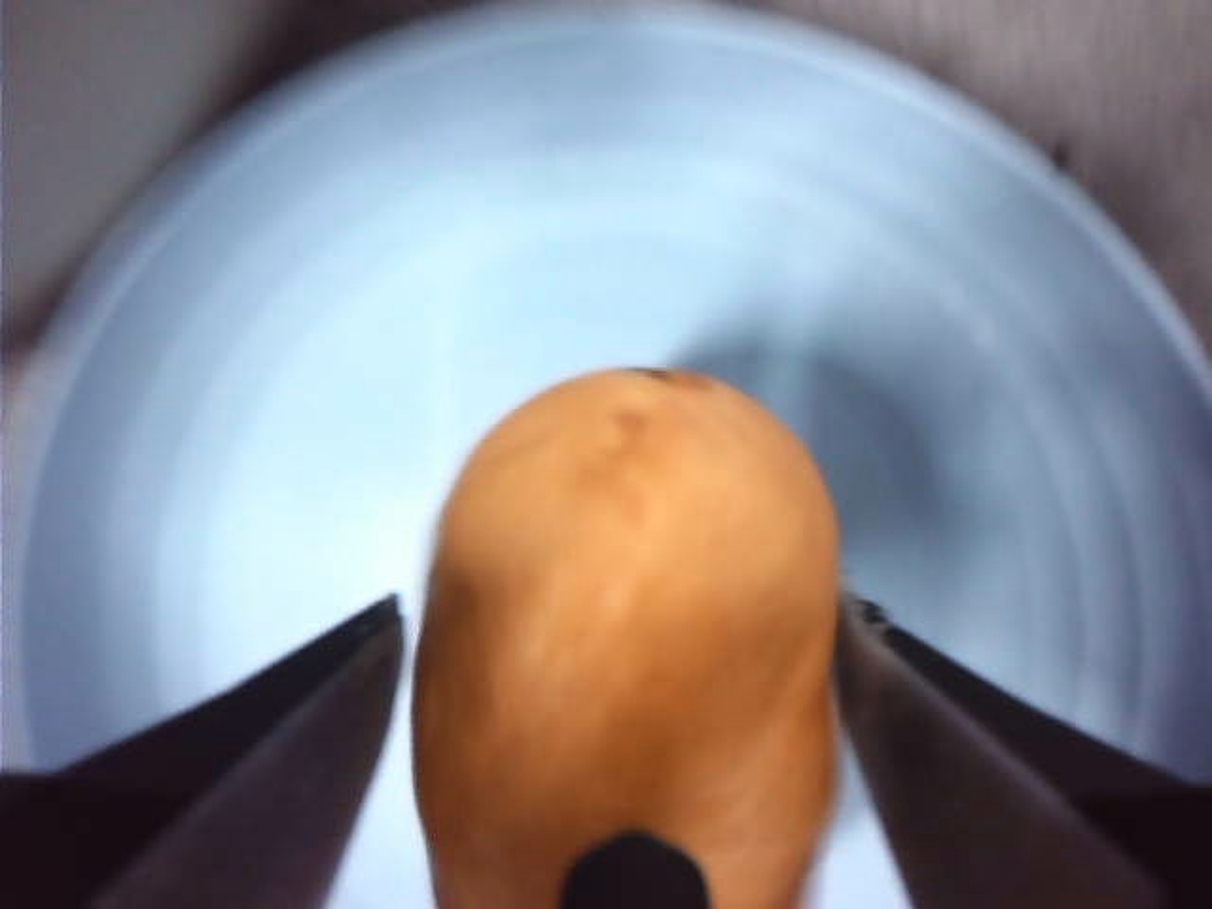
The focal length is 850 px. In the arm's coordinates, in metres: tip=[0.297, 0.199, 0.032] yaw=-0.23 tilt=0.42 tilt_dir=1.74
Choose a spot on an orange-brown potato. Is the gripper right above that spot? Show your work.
Orange-brown potato: pixel (625, 652)
Going straight down, the gripper lands at: (620, 616)
Offset right in the picture: about 0.008 m
Offset up in the picture: about 0.004 m
Picture right, in the arm's axes = (cos(yaw), sin(yaw)) = (cos(-0.23), sin(-0.23)) = (0.974, -0.228)
Picture up, in the arm's axes = (-sin(yaw), cos(yaw)) = (0.228, 0.974)
Move = offset right * picture right + offset up * picture up = 0.008 * (0.974, -0.228) + 0.004 * (0.228, 0.974) = (0.009, 0.002) m
Goal = tip + move = (0.297, 0.199) + (0.009, 0.002) = (0.306, 0.201) m
Distance to move = sqrt(0.009^2 + 0.002^2) = 0.009 m
Lined up (within 0.02 m)? 0.009 < 0.02, so yes
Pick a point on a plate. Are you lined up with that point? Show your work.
Plate: pixel (499, 203)
Going straight down, the gripper lands at: (620, 616)
Offset right in the picture: about -0.024 m
Offset up in the picture: about 0.069 m
Picture right, in the arm's axes = (cos(yaw), sin(yaw)) = (cos(-0.23), sin(-0.23)) = (0.974, -0.228)
Picture up, in the arm's axes = (-sin(yaw), cos(yaw)) = (0.228, 0.974)
Move = offset right * picture right + offset up * picture up = -0.024 * (0.974, -0.228) + 0.069 * (0.228, 0.974) = (-0.008, 0.073) m
Goal = tip + move = (0.297, 0.199) + (-0.008, 0.073) = (0.289, 0.272) m
Distance to move = sqrt((-0.008)^2 + 0.073^2) = 0.073 m
Lined up (within 0.02 m)? 0.073 >= 0.02, so no
